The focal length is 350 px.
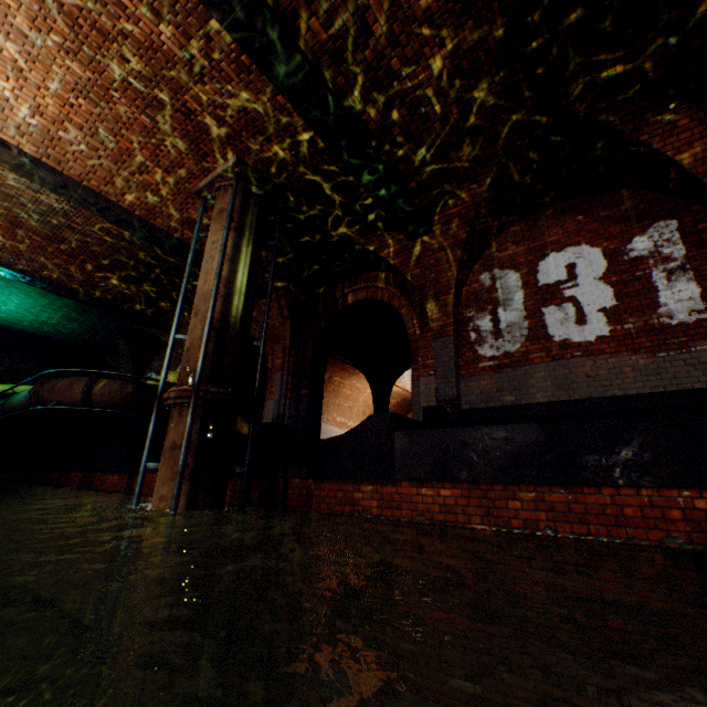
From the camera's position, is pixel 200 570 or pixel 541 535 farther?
pixel 200 570

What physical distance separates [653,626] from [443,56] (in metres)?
6.86

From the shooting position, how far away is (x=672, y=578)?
10.6 ft

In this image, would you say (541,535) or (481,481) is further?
(481,481)

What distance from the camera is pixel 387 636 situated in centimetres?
452

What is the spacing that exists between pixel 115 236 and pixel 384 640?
986 centimetres

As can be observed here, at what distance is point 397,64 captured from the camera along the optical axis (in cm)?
482

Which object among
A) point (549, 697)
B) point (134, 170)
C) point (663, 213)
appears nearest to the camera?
point (549, 697)

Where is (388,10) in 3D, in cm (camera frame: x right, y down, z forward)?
(42, -418, 431)

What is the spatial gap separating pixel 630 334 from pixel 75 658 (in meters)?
12.9

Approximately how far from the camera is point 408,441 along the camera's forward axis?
5082 mm

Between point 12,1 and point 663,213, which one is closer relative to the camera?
point 12,1

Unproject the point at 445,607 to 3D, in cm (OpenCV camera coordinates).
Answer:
(110, 303, 423)

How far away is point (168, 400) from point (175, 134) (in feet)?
14.9

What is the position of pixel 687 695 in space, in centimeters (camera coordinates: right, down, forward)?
(281, 287, 297)

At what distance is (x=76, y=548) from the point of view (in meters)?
10.3

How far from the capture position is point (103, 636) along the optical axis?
182 inches

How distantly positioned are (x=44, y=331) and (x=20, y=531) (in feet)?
25.1

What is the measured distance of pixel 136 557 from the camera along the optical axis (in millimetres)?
8711

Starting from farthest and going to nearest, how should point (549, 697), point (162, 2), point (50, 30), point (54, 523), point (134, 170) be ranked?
point (54, 523) → point (134, 170) → point (50, 30) → point (162, 2) → point (549, 697)

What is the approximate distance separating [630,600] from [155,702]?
5324 millimetres

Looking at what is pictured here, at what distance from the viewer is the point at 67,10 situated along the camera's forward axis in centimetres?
449

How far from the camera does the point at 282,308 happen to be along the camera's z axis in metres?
10.4
